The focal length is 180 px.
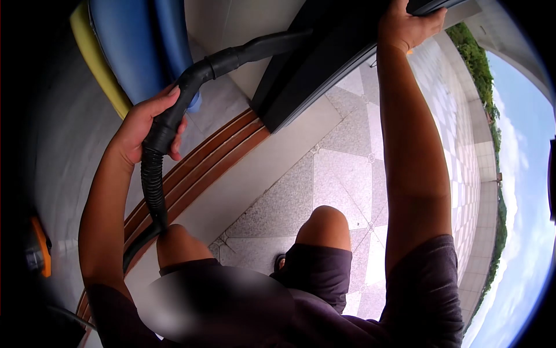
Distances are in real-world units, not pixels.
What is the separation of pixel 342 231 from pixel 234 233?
17.33 inches

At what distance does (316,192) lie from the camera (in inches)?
33.57

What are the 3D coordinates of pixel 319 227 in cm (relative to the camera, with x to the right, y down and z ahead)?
(8.3, 12.5, 47.3)

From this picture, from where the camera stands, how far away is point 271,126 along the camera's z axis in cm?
72.3

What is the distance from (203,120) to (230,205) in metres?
0.370

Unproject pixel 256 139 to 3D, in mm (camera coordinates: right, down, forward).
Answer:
(-140, -176, 733)

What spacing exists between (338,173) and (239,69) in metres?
0.703

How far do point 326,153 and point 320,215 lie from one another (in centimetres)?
46.8

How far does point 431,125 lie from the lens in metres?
0.169

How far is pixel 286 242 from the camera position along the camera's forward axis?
30.35 inches

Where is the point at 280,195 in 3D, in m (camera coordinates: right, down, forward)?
(-0.039, 0.061, 0.778)

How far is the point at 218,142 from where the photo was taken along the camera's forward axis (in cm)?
67.0

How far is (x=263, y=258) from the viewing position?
0.718 meters

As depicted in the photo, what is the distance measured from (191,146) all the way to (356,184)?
2.762 feet

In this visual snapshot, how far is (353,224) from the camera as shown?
923 mm

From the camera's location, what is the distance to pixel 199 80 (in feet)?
0.753

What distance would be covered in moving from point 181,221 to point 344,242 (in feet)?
1.931

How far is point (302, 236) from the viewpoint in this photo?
0.505m
